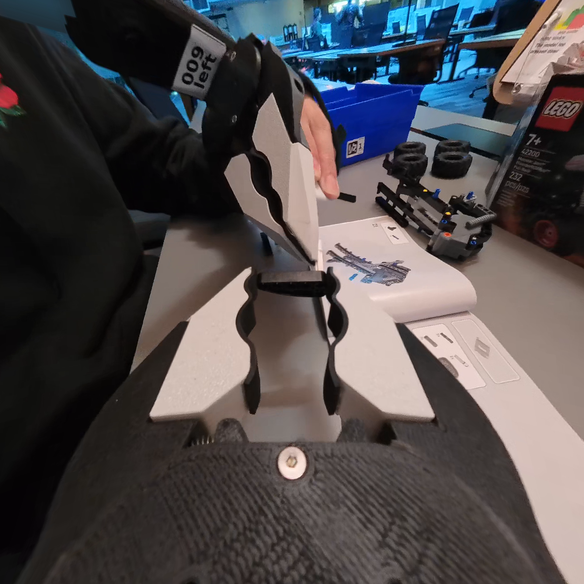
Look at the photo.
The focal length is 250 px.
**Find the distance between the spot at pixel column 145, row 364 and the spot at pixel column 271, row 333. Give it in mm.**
157 mm

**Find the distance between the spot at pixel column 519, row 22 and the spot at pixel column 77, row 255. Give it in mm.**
4912 mm

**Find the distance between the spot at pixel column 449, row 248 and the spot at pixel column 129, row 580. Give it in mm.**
302 mm

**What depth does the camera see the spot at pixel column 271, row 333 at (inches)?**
9.0 in

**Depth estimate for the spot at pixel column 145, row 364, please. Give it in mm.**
75 mm

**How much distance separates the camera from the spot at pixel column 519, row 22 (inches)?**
111.2 in

